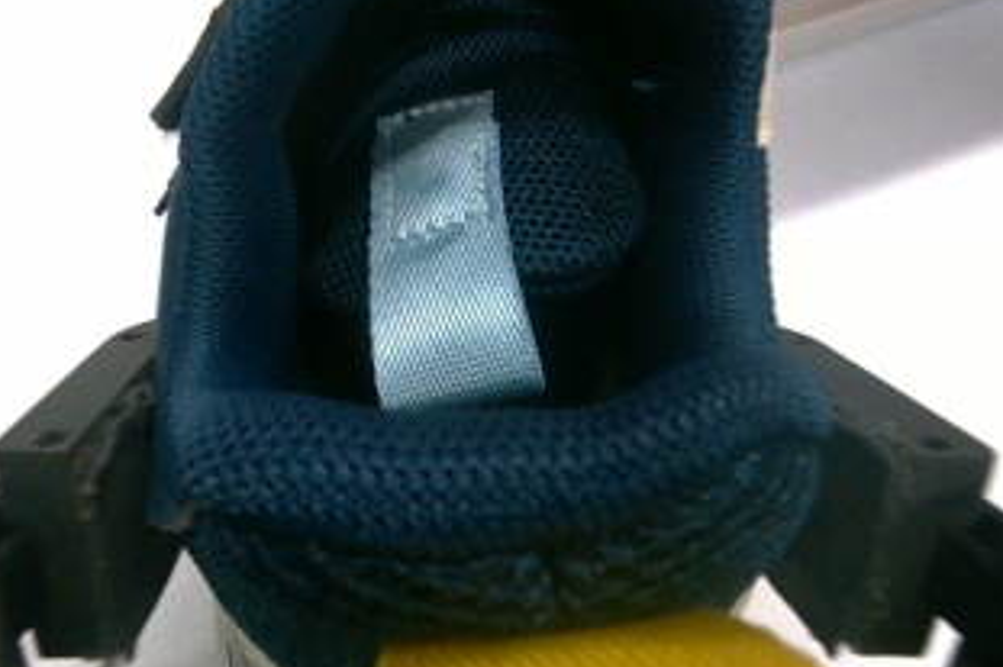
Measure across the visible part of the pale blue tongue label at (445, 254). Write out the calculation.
Actual span ≈ 1.4 cm
Edge pixels: (370, 268), (510, 243)
Apparent span = sqrt((510 - 370)^2 + (268 - 243)^2) = 142 px
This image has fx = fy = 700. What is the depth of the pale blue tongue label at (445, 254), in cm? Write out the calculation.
Depth = focal length * actual span / apparent span = 700 * 1.4 / 142 = 6.9 cm
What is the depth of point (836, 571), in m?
0.08
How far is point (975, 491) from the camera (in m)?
0.07
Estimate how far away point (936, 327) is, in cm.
16.6
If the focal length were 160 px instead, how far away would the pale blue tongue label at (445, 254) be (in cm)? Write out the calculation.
Depth = focal length * actual span / apparent span = 160 * 1.4 / 142 = 1.6 cm
